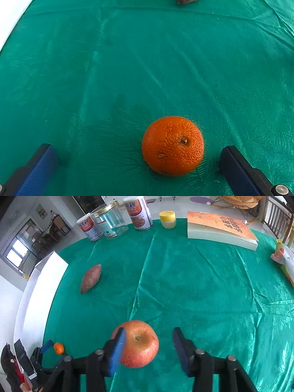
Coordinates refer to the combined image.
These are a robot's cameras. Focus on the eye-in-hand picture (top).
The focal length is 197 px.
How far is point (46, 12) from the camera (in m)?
0.208
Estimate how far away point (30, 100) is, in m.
0.134
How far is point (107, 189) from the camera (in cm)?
9.8
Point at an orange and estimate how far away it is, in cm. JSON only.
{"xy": [173, 150], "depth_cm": 9.0}
